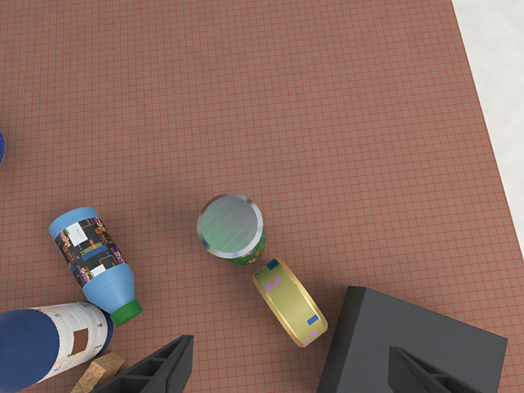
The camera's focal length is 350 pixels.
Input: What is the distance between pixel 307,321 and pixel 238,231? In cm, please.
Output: 10.7
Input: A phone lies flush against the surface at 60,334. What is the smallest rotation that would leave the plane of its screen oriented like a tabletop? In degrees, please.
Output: 90
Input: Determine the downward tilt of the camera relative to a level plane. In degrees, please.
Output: 77
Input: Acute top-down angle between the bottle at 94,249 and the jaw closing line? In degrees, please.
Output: 52
